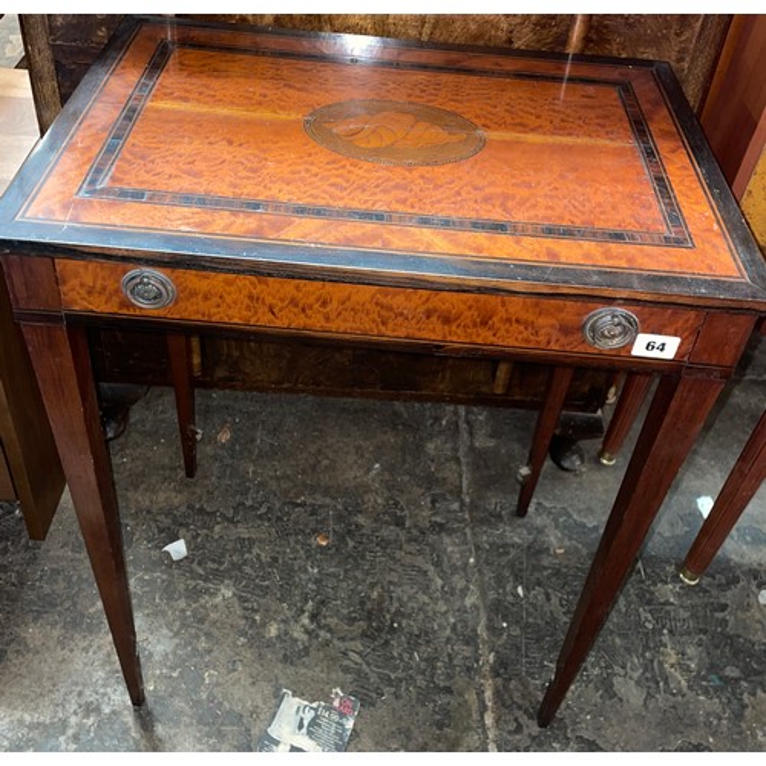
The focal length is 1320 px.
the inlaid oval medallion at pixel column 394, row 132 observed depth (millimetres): 1137
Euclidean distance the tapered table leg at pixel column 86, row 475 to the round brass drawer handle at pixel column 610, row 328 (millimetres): 457
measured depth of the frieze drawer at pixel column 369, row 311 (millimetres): 1006
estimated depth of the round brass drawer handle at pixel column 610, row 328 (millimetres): 1000
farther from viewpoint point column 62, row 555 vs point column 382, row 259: point column 62, row 555
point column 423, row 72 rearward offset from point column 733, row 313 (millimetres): 255
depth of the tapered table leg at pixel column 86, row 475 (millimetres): 1119
